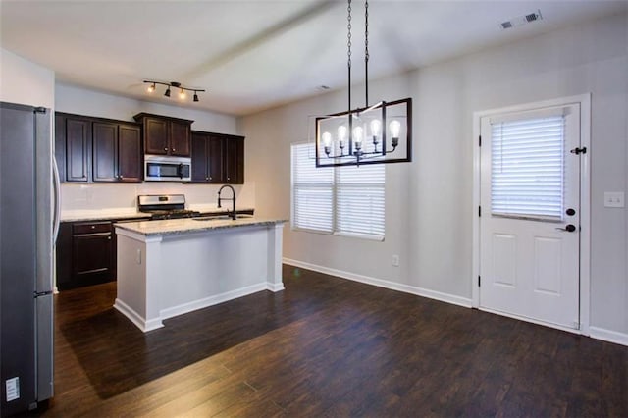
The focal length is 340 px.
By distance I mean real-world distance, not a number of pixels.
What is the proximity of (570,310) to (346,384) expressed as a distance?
90.6 inches

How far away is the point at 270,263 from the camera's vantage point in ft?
14.3

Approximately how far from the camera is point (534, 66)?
3.27m

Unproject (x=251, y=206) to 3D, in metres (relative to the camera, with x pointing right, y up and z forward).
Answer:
(-1.20, 0.05, 6.59)

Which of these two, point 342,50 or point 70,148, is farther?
point 70,148

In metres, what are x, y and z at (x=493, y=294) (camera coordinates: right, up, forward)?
(1.89, -0.90, 3.60)

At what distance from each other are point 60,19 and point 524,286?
192 inches

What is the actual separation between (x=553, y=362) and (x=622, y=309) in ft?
2.92

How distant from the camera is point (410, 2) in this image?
2.64 meters

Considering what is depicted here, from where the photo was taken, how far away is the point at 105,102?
16.8 feet

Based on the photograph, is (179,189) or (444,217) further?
(179,189)

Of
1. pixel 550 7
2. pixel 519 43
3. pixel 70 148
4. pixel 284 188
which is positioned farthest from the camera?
pixel 284 188

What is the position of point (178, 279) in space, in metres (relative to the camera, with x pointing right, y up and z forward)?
(-1.41, -0.73, 3.54)

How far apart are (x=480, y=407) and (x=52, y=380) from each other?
101 inches

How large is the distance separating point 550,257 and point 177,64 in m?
4.41

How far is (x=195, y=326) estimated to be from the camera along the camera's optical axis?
10.6 ft

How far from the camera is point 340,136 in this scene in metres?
2.80

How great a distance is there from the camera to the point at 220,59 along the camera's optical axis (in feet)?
12.5

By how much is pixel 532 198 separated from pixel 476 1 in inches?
73.5

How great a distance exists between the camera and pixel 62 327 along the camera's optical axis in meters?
3.19

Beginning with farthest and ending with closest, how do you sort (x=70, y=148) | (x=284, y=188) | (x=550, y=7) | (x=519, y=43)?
1. (x=284, y=188)
2. (x=70, y=148)
3. (x=519, y=43)
4. (x=550, y=7)

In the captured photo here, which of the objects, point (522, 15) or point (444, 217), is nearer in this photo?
point (522, 15)

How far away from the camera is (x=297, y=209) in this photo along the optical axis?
227 inches
